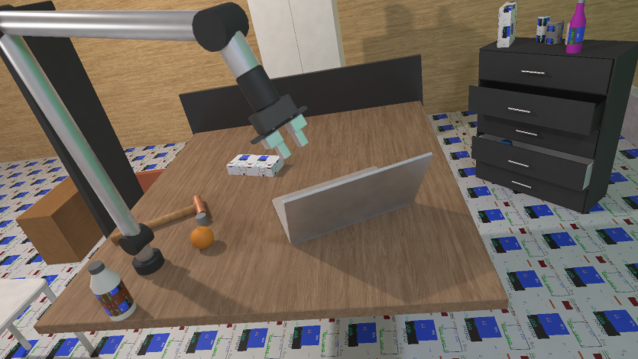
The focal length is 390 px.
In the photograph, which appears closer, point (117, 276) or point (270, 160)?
point (117, 276)

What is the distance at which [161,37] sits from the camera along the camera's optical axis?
1.903 ft

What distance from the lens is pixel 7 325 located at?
1.48 m

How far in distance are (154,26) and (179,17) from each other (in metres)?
0.05

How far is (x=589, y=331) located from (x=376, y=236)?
1177mm

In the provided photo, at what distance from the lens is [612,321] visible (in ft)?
5.07

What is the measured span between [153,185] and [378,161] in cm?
81.5

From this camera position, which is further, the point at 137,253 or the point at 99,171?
the point at 137,253

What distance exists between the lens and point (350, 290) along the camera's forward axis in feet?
2.65

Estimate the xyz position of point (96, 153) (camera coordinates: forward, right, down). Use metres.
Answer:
(2.054, -1.192, -0.137)

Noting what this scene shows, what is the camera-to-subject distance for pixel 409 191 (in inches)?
37.74

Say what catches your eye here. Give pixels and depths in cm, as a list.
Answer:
- laptop [350, 198]: 87.6 cm
- box [255, 165]: 131.5 cm
- hammer [170, 217]: 115.2 cm
- bottle [111, 292]: 81.1 cm

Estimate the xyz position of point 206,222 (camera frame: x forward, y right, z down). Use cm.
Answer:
(112.6, -32.9, 12.7)

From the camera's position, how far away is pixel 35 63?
755mm

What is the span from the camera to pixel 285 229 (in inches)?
39.79

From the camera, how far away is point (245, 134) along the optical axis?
168.5cm

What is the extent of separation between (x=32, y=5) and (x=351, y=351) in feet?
6.91

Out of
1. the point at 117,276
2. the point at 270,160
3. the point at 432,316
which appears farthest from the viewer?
the point at 432,316
